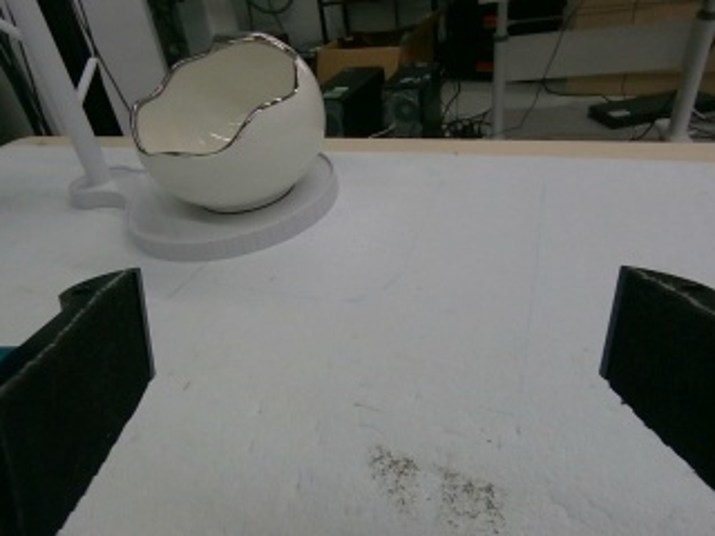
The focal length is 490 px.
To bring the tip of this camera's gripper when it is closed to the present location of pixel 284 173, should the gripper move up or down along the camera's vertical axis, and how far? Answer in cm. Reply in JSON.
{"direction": "up", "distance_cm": 7.2}

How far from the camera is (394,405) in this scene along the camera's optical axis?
0.686 feet

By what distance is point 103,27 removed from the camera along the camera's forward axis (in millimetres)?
1942

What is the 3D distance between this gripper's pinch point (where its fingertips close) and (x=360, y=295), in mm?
160

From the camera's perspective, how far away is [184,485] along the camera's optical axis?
7.32 inches

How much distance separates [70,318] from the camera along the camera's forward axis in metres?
0.068

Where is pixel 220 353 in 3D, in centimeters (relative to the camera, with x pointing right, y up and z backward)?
(-7.1, -4.4, -24.5)

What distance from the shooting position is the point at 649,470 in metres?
0.177

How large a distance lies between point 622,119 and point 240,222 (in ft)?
6.502

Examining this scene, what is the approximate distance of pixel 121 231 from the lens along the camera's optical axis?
371 millimetres

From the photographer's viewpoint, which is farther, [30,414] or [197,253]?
[197,253]

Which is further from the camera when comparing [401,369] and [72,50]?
[72,50]

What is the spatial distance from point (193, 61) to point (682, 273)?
0.346 m

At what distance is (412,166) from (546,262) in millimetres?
159

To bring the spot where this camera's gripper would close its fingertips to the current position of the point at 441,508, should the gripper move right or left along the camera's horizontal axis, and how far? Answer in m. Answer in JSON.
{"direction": "right", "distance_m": 0.028}

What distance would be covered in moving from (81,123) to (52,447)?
1.357 feet

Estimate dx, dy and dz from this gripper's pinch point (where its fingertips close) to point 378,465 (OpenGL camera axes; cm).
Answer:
(0.7, -6.8, -7.4)

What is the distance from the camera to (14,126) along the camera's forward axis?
192.2 cm

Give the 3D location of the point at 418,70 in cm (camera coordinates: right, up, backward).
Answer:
(22.8, 74.3, -183.8)

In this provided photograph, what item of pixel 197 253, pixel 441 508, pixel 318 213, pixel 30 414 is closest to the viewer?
pixel 30 414

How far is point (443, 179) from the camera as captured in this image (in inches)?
14.76

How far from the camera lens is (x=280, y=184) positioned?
1.070 feet

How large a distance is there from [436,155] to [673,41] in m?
1.498

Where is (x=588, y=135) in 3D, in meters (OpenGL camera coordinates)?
(0.882, 0.510, -1.916)

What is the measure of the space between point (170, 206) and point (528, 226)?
25.6 cm

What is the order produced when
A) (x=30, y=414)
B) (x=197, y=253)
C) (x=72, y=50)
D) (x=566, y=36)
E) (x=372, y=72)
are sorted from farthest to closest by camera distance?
1. (x=372, y=72)
2. (x=566, y=36)
3. (x=72, y=50)
4. (x=197, y=253)
5. (x=30, y=414)

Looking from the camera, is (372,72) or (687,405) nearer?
(687,405)
